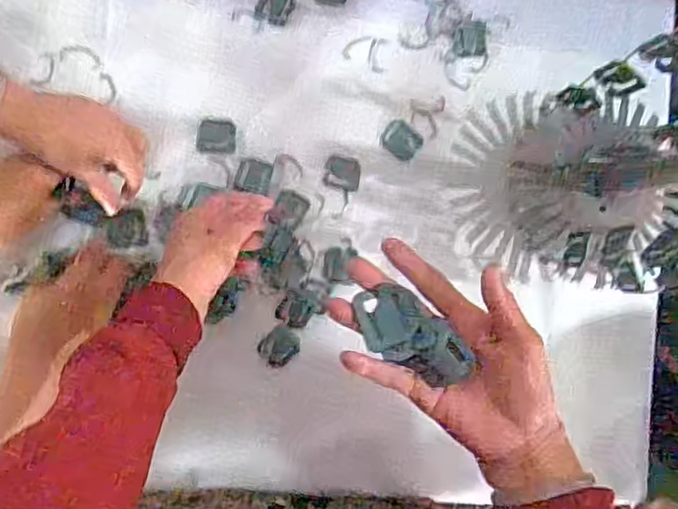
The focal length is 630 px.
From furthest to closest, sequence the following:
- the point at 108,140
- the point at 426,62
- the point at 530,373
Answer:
the point at 426,62
the point at 108,140
the point at 530,373

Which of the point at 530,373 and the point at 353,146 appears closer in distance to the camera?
the point at 530,373

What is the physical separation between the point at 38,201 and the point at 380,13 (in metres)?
0.396

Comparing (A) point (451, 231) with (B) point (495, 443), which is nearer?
(B) point (495, 443)

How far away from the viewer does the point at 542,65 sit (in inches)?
27.70

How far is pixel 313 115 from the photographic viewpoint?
0.667m

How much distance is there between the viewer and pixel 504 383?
1.293 feet

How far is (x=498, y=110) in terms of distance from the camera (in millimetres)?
701

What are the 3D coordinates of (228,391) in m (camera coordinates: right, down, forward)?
(-0.113, 0.140, 0.648)

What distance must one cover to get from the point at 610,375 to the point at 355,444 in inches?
12.22

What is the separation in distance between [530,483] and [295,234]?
1.160 ft

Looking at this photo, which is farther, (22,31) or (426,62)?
(426,62)

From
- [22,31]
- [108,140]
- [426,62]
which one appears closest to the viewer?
[108,140]

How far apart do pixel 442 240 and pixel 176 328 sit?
34.3 cm

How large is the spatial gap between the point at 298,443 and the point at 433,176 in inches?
12.43

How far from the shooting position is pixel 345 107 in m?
0.675

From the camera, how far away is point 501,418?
1.300ft

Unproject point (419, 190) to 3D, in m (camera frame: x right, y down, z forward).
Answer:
(0.086, -0.069, 0.685)

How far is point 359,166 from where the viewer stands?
675 millimetres

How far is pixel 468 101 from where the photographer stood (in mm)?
700

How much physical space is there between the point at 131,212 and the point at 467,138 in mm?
364

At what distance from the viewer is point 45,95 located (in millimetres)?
515

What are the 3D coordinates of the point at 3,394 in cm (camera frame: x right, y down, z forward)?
(-28.6, 12.0, 54.2)
